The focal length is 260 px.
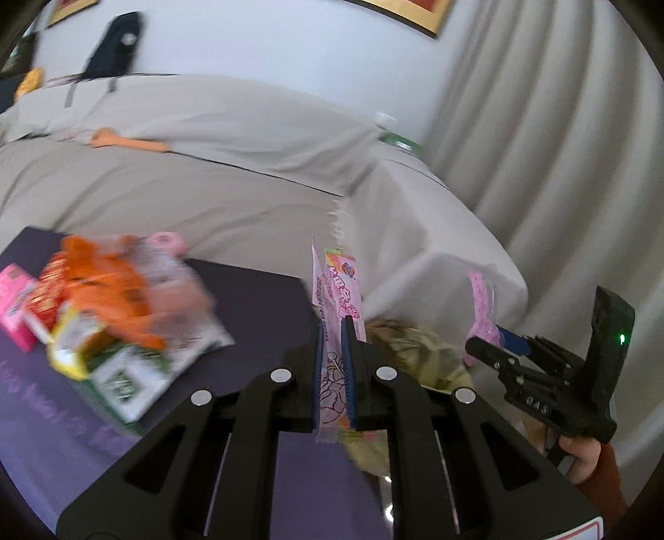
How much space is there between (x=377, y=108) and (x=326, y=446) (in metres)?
1.143

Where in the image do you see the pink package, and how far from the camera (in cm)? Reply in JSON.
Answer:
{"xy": [481, 307], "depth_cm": 22.0}

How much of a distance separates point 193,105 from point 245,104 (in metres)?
0.192

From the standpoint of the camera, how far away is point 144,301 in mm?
166

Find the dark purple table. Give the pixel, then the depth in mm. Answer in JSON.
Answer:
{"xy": [257, 299], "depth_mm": 339}

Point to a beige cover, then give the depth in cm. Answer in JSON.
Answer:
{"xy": [207, 174], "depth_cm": 64.3}

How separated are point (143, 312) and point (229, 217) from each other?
39.2 centimetres

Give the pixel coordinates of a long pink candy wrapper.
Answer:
(338,299)

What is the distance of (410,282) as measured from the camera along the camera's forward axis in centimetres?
34.7

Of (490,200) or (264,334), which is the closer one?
(264,334)

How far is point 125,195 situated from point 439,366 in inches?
29.16

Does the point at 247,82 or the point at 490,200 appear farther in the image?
the point at 247,82

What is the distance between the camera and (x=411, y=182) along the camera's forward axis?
55.0 centimetres

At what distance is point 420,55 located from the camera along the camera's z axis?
77.2 cm

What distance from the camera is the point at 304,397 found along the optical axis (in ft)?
0.236

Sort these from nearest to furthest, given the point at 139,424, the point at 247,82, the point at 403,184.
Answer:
the point at 139,424 → the point at 403,184 → the point at 247,82

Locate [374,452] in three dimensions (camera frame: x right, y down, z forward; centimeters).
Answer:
(5.6, 23.4, 25.3)

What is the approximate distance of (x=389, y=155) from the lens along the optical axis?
2.357 feet

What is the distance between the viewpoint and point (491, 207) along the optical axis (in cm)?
53.8

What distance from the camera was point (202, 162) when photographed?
2.300ft

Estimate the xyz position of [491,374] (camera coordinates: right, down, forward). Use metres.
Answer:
(0.348, 0.233, 0.430)
